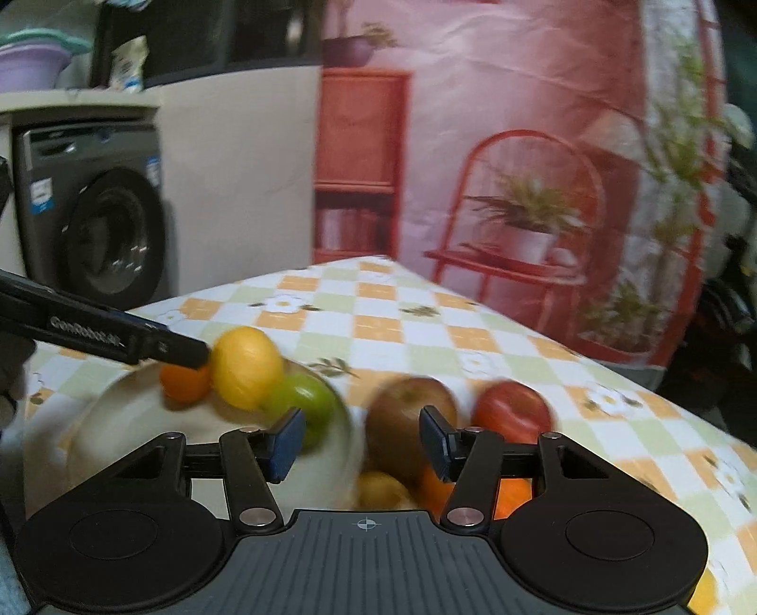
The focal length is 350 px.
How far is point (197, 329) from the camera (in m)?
0.379
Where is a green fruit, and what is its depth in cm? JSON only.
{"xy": [303, 391], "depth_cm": 23.1}
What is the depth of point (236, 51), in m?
1.006
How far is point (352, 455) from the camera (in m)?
0.209
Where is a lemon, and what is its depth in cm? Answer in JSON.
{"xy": [245, 362], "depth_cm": 24.9}
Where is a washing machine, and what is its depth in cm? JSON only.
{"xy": [106, 233], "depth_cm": 99.3}
